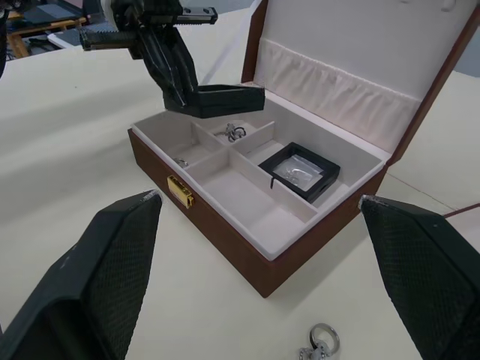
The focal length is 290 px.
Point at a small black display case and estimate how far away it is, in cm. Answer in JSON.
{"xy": [302, 170], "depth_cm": 33.4}
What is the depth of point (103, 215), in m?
0.07
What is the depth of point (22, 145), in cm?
38.2
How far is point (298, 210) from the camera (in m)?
0.29
